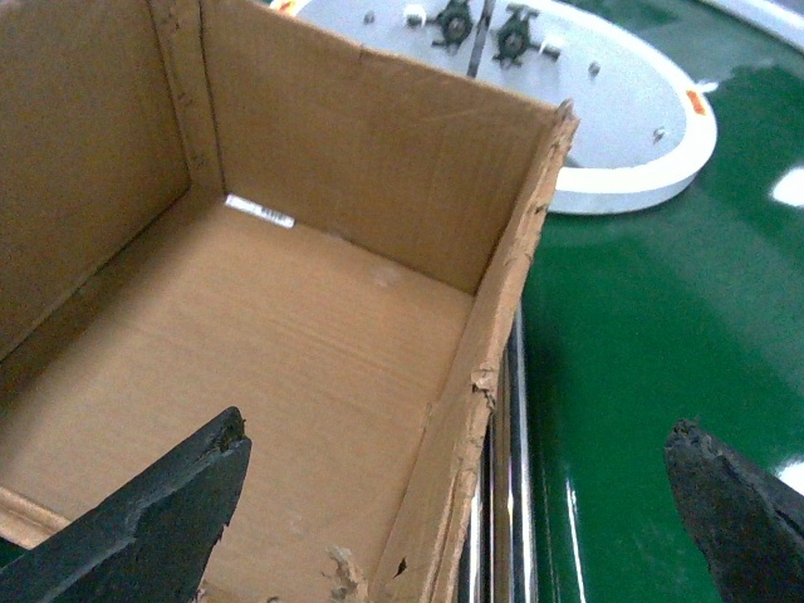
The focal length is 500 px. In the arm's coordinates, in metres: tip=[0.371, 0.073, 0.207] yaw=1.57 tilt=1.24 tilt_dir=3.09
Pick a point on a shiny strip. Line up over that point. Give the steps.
Shiny strip: pixel (505, 501)
Where the gripper would land: below the picture
Error right in the picture ~ 0.101 m
Error up in the picture ~ 0.084 m
Picture right, in the arm's axes = (cos(yaw), sin(yaw)) = (cos(1.57), sin(1.57)) = (0.001, 1.000)
Picture up, in the arm's axes = (-sin(yaw), cos(yaw)) = (-1.000, 0.001)
Move = error right * picture right + error up * picture up = 0.101 * (0.001, 1.000) + 0.084 * (-1.000, 0.001) = (-0.084, 0.101) m
Target = tip + move = (0.371, 0.073) + (-0.084, 0.101) = (0.287, 0.174) m
Length of the move = sqrt((-0.084)**2 + 0.101**2) = 0.131 m
Lined up already (within 0.02 m)? 0.131 >= 0.02, so no
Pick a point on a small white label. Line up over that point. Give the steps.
Small white label: pixel (261, 210)
Where the gripper would land: below the picture
Error right in the picture ~ -0.122 m
Error up in the picture ~ 0.336 m
Picture right, in the arm's axes = (cos(yaw), sin(yaw)) = (cos(1.57), sin(1.57)) = (0.001, 1.000)
Picture up, in the arm's axes = (-sin(yaw), cos(yaw)) = (-1.000, 0.001)
Move = error right * picture right + error up * picture up = -0.122 * (0.001, 1.000) + 0.336 * (-1.000, 0.001) = (-0.336, -0.122) m
Target = tip + move = (0.371, 0.073) + (-0.336, -0.122) = (0.035, -0.049) m
Length of the move = sqrt((-0.336)**2 + (-0.122)**2) = 0.357 m
Lined up already (within 0.02 m)? 0.357 >= 0.02, so no
